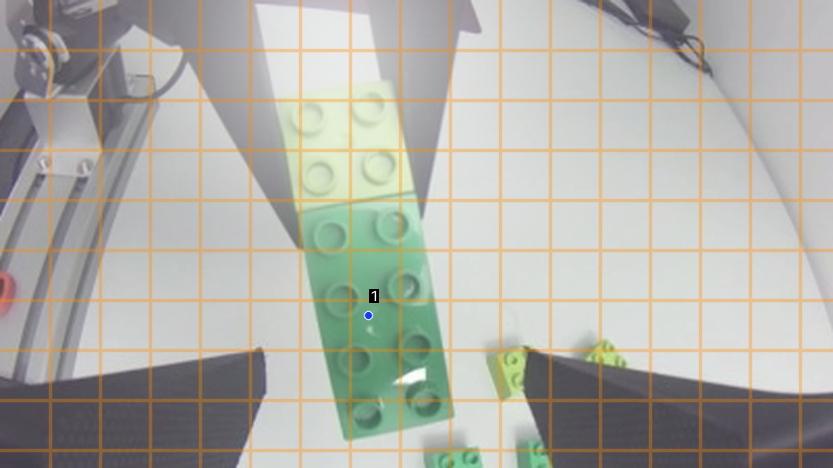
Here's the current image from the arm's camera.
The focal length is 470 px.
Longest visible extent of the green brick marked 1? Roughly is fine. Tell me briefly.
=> Probably 61 millimetres.
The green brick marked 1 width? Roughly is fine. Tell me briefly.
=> 30 millimetres, roughly.
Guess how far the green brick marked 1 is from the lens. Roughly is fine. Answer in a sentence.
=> The green brick marked 1 sits about 120 millimetres away.
